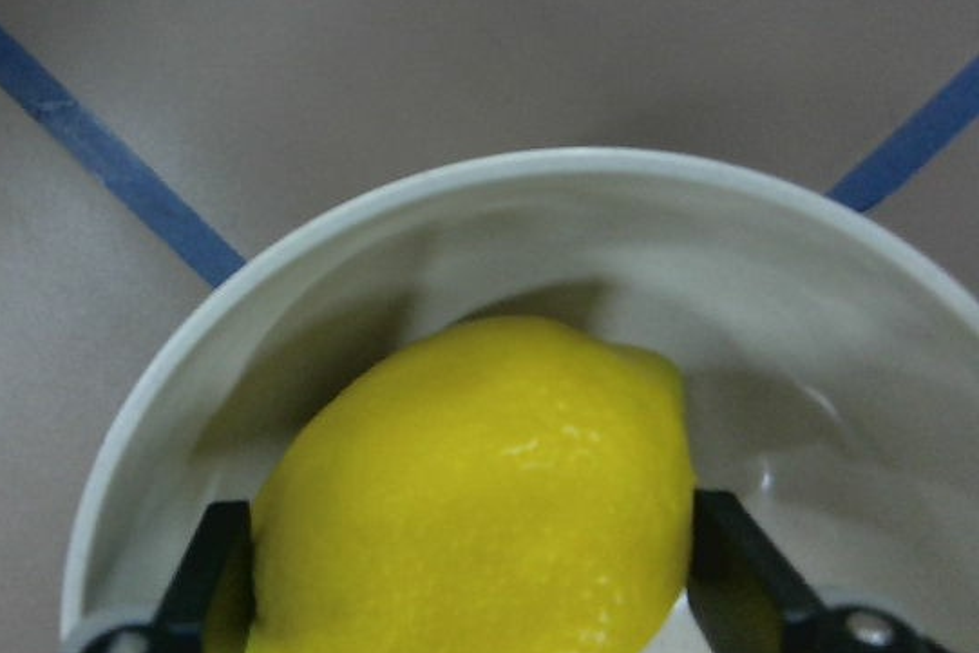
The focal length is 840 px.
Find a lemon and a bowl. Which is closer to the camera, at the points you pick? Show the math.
Lemon: pixel (485, 503), depth ≈ 13.3 cm
Bowl: pixel (824, 342), depth ≈ 18.1 cm
Depths: 13.3 < 18.1
Closer to the camera: lemon
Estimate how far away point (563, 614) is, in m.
0.13
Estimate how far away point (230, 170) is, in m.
0.19
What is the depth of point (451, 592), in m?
0.13
